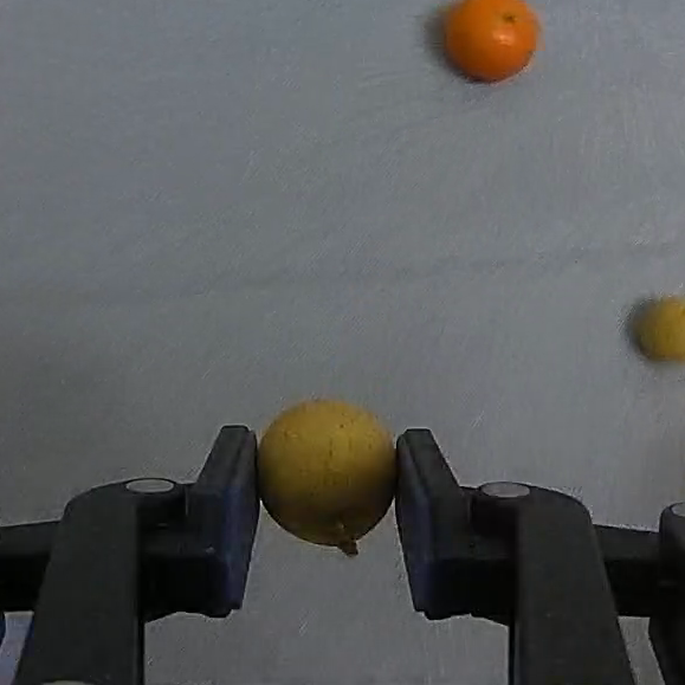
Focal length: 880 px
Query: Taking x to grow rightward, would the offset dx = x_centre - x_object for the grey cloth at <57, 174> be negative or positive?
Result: positive
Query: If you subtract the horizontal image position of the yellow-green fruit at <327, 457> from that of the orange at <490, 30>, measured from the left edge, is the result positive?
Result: yes
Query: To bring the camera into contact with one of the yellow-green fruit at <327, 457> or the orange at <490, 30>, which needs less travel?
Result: the yellow-green fruit
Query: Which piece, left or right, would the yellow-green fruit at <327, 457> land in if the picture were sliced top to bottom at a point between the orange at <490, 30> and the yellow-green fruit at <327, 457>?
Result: left
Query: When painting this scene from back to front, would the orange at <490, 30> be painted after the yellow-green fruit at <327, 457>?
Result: no
